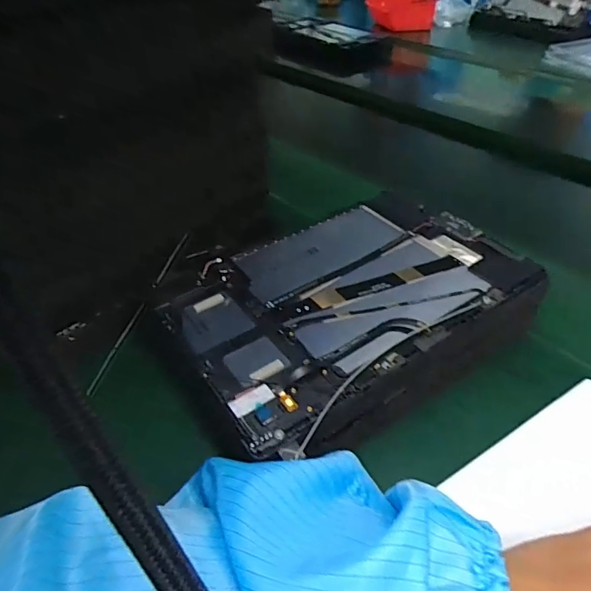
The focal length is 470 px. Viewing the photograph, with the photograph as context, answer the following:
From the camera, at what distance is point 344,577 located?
6.67 inches

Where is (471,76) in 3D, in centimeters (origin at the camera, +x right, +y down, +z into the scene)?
(38.6, -48.0, 102.6)

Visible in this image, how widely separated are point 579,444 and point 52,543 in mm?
391

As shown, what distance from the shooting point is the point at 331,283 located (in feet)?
1.055

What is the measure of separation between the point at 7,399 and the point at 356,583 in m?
0.188

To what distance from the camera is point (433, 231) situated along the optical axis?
0.361 m

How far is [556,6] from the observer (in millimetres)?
1000

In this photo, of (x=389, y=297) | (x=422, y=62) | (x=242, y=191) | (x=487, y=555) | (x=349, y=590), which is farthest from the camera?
(x=422, y=62)

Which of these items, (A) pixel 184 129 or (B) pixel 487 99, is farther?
(B) pixel 487 99

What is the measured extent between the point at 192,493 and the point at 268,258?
0.531 ft

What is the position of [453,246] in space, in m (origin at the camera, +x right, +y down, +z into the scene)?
(0.117, -0.037, 0.348)

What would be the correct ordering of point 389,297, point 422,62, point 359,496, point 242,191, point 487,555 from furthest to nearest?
point 422,62
point 242,191
point 389,297
point 359,496
point 487,555

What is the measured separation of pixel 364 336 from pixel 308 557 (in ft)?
0.448

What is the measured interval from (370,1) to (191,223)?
1028 millimetres

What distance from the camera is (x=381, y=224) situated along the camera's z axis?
37.0cm

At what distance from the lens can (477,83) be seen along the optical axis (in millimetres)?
1036

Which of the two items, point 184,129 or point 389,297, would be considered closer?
point 389,297

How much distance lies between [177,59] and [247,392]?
0.263 metres

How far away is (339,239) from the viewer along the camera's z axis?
35.7cm

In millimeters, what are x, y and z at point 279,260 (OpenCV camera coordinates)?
(-12, -25, 336)

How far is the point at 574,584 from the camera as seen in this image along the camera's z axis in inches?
7.93

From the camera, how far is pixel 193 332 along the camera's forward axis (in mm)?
285

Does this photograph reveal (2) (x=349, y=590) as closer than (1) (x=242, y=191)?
Yes
